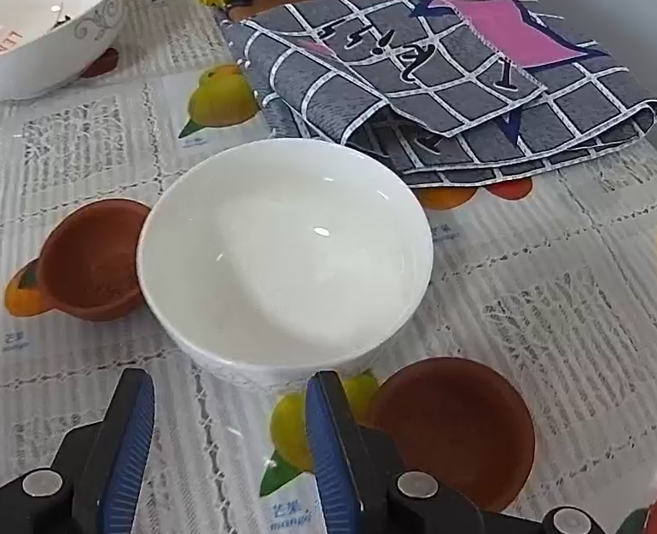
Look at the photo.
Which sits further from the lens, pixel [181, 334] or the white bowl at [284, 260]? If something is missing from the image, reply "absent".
Farther: the white bowl at [284, 260]
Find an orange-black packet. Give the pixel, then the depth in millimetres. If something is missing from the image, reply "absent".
absent
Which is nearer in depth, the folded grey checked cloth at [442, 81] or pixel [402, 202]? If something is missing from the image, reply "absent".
Looks like pixel [402, 202].
